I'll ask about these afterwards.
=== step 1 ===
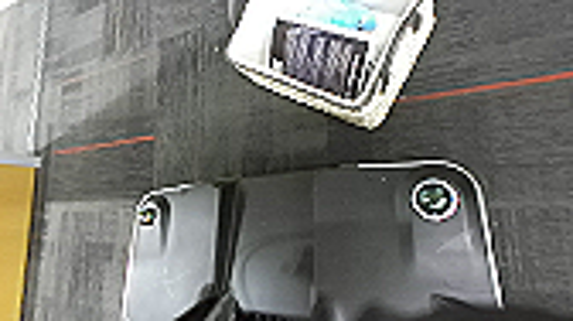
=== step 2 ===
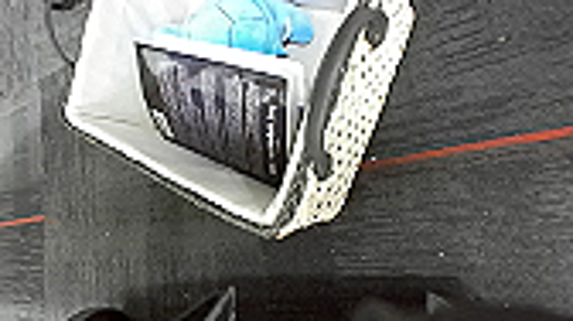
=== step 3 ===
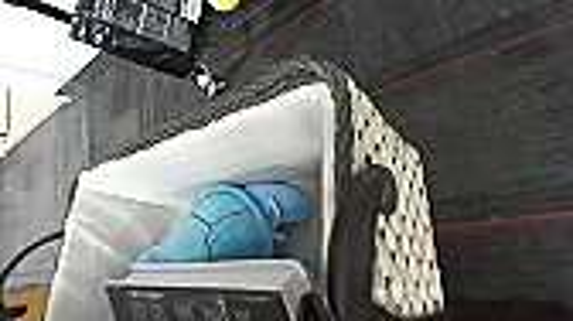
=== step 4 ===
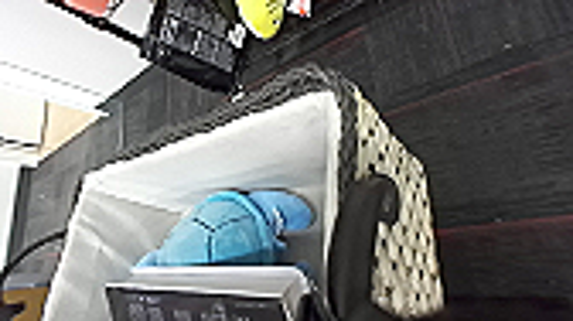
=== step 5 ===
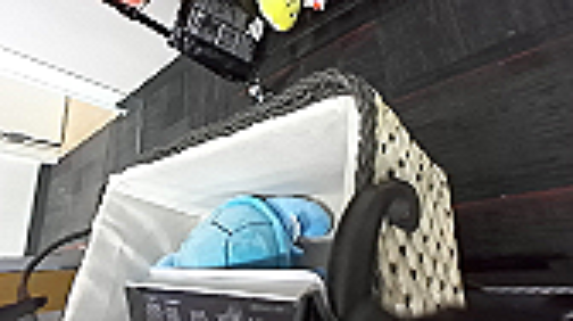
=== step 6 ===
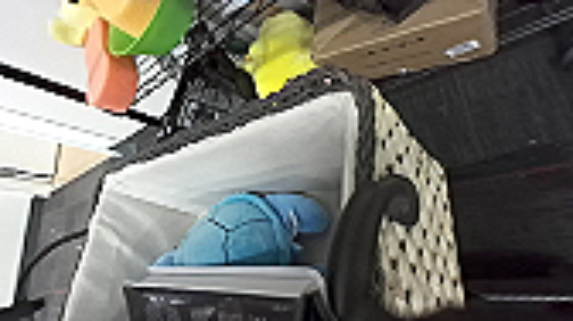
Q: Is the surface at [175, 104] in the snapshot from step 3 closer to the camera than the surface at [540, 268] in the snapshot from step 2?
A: no
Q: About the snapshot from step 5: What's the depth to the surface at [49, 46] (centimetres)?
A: around 139.1 centimetres
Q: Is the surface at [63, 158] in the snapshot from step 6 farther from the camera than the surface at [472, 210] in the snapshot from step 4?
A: yes
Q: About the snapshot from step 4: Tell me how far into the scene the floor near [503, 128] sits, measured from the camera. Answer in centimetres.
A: around 65.2 centimetres
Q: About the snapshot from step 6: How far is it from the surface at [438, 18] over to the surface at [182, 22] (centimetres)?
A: around 43.9 centimetres
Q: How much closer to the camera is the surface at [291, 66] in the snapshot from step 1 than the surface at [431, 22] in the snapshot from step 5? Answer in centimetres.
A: 11.4 centimetres
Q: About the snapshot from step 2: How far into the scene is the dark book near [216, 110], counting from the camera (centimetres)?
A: around 36.7 centimetres
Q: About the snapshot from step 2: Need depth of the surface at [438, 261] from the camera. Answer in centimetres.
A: around 34.4 centimetres
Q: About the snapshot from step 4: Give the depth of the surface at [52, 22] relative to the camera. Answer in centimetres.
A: around 119.6 centimetres
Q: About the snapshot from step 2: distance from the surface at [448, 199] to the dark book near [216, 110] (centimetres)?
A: around 29.4 centimetres
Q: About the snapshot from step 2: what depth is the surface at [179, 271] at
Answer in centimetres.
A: around 52.7 centimetres
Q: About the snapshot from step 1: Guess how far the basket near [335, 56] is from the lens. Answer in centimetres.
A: around 65.2 centimetres
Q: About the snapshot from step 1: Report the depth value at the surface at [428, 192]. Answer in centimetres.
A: around 40.0 centimetres
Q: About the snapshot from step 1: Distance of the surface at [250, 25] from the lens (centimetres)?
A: around 73.4 centimetres
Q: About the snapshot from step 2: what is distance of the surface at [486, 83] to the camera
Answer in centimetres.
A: around 33.4 centimetres
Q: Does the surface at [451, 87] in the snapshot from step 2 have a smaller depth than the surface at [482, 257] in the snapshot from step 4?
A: yes
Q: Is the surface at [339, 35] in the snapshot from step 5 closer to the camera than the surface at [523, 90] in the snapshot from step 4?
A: no
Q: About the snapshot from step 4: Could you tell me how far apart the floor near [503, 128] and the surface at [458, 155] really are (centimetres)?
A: around 10.3 centimetres
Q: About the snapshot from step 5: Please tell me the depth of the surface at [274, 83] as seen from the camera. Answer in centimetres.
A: around 119.2 centimetres
